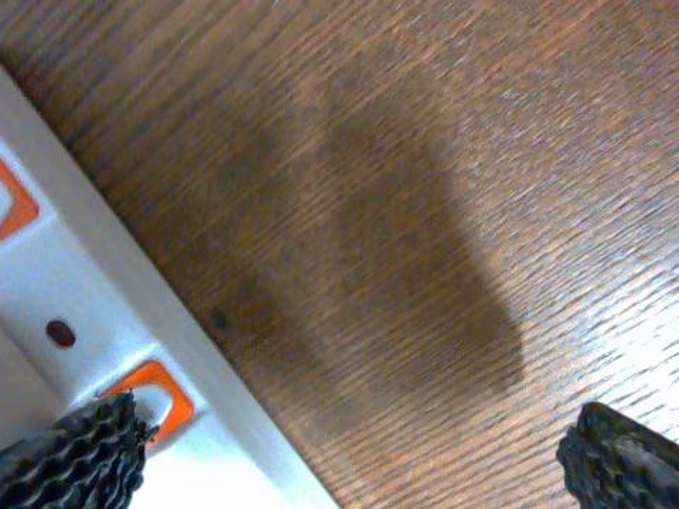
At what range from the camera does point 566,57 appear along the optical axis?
0.094m

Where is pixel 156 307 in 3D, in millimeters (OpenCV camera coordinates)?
(-41, 12, 106)

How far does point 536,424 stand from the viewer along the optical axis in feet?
0.367

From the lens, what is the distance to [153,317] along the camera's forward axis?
104 millimetres

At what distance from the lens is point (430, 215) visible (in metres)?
0.105

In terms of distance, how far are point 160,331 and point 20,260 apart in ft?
0.102

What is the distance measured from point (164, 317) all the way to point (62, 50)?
6.9 cm

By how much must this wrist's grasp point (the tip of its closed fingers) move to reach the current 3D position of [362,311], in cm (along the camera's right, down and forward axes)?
(0.2, -2.1, 1.8)

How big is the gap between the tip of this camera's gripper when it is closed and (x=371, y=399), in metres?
0.023

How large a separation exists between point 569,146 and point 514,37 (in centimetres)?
2.6

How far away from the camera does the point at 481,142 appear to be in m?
0.100

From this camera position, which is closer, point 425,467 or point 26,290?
point 26,290

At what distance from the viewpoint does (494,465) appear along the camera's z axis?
11.6cm

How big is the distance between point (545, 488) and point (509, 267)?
5.9 cm

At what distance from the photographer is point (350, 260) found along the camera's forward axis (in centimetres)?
11.1

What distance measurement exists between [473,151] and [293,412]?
0.261 ft

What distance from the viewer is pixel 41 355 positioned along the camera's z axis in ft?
0.318

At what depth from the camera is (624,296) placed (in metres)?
0.102

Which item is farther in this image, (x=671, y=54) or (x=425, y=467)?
(x=425, y=467)

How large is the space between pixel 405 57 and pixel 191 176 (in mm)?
57

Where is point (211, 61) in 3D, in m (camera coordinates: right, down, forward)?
(-0.029, -0.045, 0.107)

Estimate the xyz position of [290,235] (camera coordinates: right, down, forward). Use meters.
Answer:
(-0.012, -0.005, 0.112)

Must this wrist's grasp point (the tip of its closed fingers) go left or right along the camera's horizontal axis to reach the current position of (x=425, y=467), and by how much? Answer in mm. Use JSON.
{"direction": "right", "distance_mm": 19}

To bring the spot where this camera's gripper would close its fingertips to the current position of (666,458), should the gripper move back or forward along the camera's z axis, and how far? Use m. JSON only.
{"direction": "back", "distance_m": 0.029}
